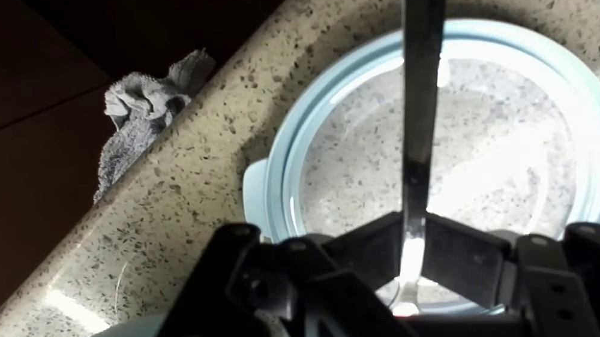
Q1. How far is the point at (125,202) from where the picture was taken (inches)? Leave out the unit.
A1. 10.2

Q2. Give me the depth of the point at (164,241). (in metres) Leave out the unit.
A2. 0.266

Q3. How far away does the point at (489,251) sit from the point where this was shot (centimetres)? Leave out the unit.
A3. 12.6

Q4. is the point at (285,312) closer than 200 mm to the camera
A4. Yes.

